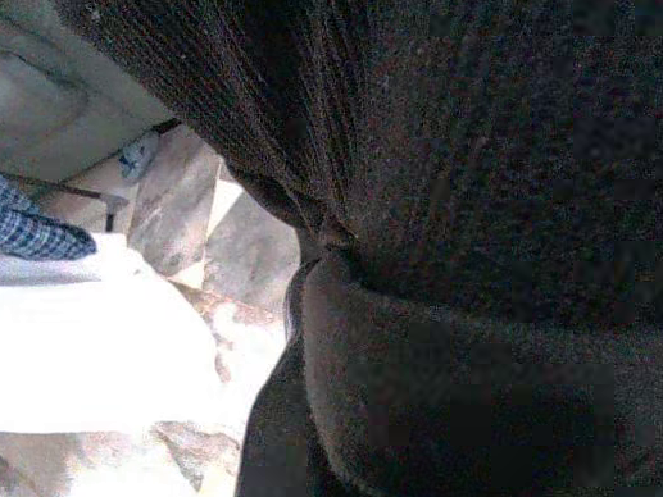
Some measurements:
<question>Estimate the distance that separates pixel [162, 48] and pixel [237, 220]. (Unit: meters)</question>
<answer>1.027 meters.</answer>
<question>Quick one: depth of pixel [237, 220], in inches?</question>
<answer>42.2 inches.</answer>
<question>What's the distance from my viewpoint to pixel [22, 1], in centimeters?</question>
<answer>88.8 centimeters.</answer>
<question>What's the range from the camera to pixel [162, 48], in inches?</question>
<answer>2.4 inches.</answer>
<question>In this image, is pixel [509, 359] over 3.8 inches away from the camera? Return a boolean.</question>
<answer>False</answer>
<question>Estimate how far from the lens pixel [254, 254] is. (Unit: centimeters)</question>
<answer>101.9 centimeters.</answer>
